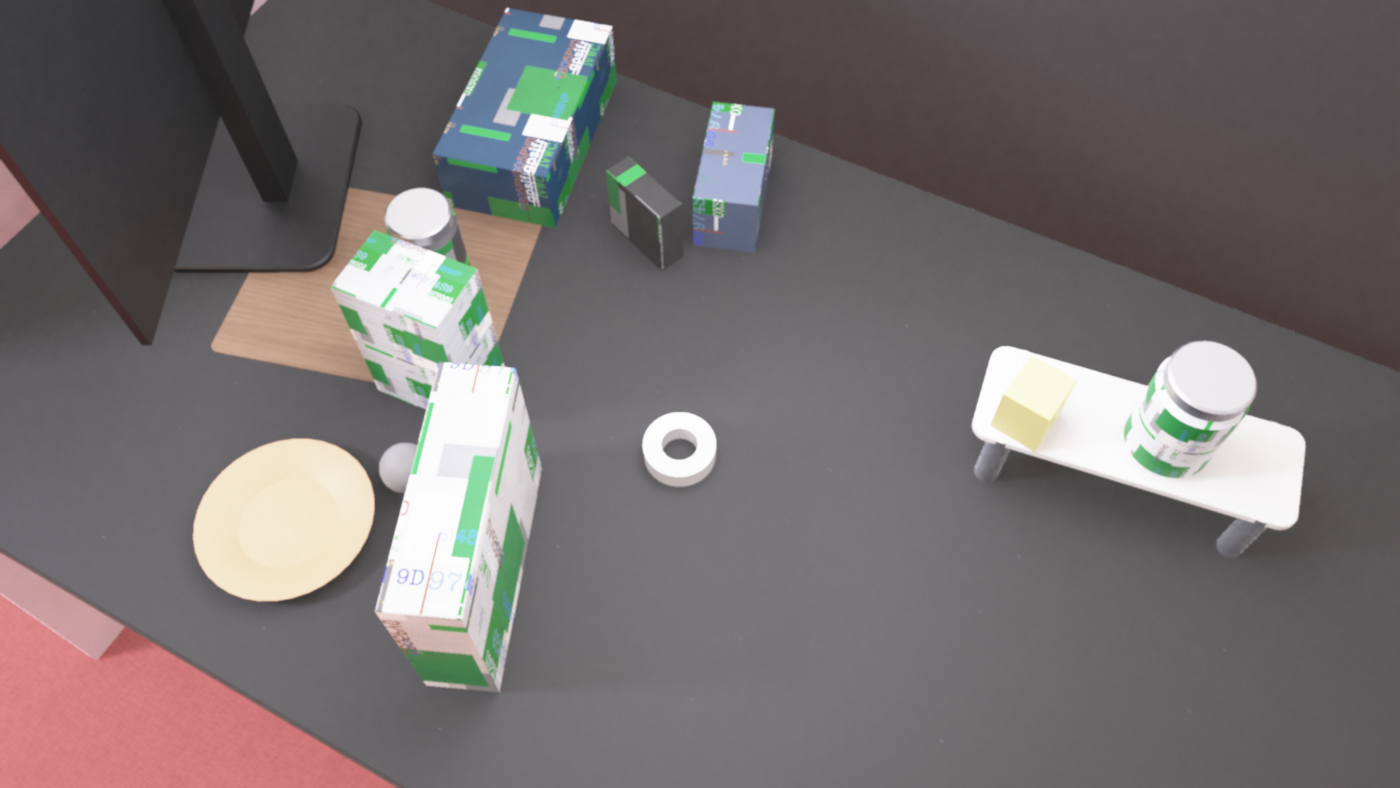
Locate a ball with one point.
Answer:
(397, 466)

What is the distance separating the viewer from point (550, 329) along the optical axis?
1073 mm

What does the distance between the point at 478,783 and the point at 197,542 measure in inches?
12.36

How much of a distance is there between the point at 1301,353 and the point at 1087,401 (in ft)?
0.857

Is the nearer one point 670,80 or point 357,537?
point 357,537

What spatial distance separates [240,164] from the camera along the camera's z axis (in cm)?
116.8

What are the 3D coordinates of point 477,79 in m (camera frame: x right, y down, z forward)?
(-0.221, -0.313, 1.137)

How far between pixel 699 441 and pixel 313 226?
0.454m

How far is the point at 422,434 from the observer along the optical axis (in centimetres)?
82.7

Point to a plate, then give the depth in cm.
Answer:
(283, 519), 96.8 cm

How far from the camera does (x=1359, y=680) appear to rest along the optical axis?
35.30 inches

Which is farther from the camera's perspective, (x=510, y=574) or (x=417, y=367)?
(x=417, y=367)

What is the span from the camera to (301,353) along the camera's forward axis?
106.0cm

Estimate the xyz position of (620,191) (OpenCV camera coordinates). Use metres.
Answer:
(-0.075, -0.190, 1.073)

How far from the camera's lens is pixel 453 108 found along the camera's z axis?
1.223 metres

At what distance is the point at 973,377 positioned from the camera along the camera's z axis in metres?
1.044

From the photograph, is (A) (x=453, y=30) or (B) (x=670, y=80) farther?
(B) (x=670, y=80)

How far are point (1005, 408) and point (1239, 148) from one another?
0.462 m

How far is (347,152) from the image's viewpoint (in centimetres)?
117.6
